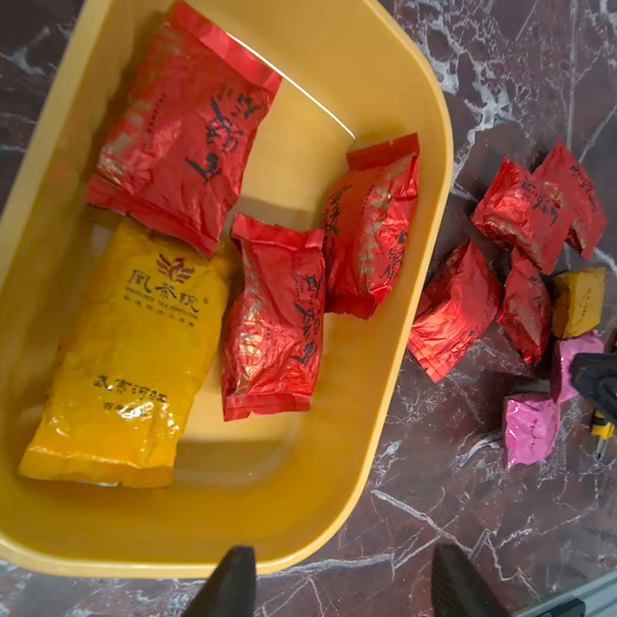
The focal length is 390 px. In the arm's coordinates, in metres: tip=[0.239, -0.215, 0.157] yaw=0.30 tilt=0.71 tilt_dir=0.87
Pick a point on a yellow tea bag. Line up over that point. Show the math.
Yellow tea bag: at (139, 348)
Spot straight below the gripper: (191, 419)
Offset right in the image ≈ -0.028 m
Offset up in the image ≈ 0.042 m
Image right, in the arm's axes = (cos(yaw), sin(yaw)) = (cos(0.30), sin(0.30)) = (0.955, 0.296)
Image up, in the arm's axes = (-sin(yaw), cos(yaw)) = (-0.296, 0.955)
Move = offset right * image right + offset up * image up = -0.028 * (0.955, 0.296) + 0.042 * (-0.296, 0.955) = (-0.039, 0.032) m
New position = tip + move = (0.239, -0.215) + (-0.039, 0.032) = (0.200, -0.183) m
Length of the move = sqrt((-0.039)^2 + 0.032^2) = 0.050 m
Lined up to begin with (within 0.02 m)? 0.050 >= 0.02, so no
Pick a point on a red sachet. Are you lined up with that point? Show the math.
Red sachet: at (173, 156)
Spot straight below the gripper: (191, 419)
Offset right in the image ≈ -0.010 m
Offset up in the image ≈ 0.117 m
Image right, in the arm's axes = (cos(yaw), sin(yaw)) = (cos(0.30), sin(0.30)) = (0.955, 0.296)
Image up, in the arm's axes = (-sin(yaw), cos(yaw)) = (-0.296, 0.955)
Move = offset right * image right + offset up * image up = -0.010 * (0.955, 0.296) + 0.117 * (-0.296, 0.955) = (-0.044, 0.109) m
New position = tip + move = (0.239, -0.215) + (-0.044, 0.109) = (0.195, -0.106) m
Length of the move = sqrt((-0.044)^2 + 0.109^2) = 0.118 m
Lined up (within 0.02 m)? 0.118 >= 0.02, so no
